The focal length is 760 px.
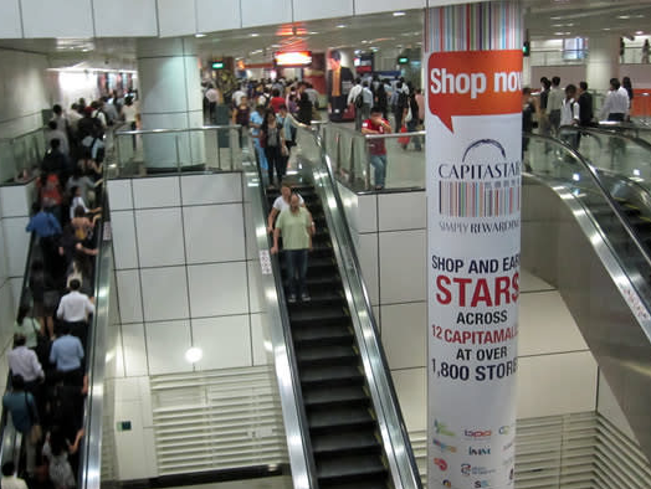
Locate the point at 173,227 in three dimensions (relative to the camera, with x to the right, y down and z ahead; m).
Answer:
(-2.63, -0.29, 13.13)

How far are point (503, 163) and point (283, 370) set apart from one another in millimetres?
4024

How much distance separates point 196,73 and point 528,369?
8283 mm

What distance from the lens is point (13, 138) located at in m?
13.7

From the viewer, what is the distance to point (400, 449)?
877cm

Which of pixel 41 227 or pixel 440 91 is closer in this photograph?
pixel 440 91

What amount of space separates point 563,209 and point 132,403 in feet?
27.0

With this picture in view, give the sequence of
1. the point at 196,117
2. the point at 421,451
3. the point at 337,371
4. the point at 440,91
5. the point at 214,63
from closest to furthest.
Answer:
the point at 440,91
the point at 337,371
the point at 421,451
the point at 196,117
the point at 214,63

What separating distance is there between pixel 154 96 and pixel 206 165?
2412 mm

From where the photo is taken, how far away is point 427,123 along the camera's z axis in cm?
750

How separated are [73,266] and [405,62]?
29.9 m

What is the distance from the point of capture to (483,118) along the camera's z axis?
7.14m

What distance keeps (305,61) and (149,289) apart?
23.3m

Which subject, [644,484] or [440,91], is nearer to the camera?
[440,91]

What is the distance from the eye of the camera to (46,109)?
18.2m

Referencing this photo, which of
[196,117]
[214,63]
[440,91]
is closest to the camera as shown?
[440,91]

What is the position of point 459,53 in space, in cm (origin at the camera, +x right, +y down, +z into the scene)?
(124, -177, 711)

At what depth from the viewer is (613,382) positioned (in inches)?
358

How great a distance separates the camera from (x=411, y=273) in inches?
430

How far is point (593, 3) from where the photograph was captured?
8.35m

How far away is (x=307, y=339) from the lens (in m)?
10.5

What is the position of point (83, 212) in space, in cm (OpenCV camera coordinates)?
(-387, -51, 1214)

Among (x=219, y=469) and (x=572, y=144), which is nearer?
(x=572, y=144)
